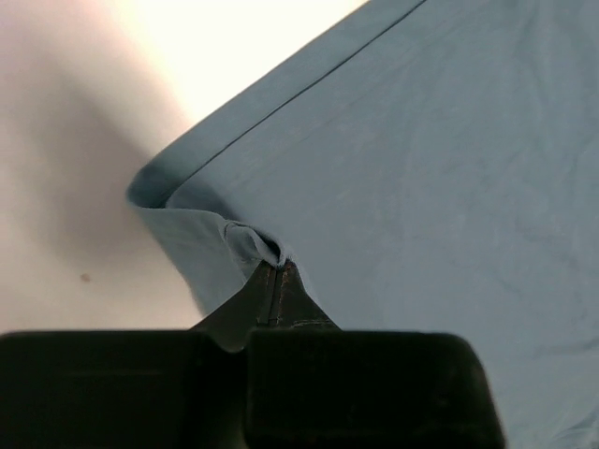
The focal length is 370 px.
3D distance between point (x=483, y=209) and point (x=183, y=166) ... 8.6 inches
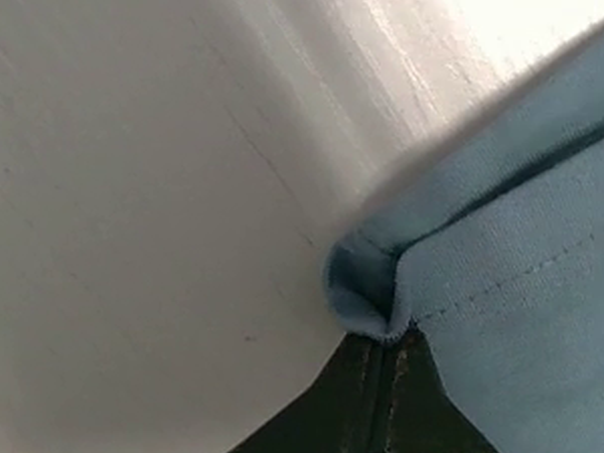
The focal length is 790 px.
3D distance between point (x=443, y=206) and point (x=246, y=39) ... 1.7 inches
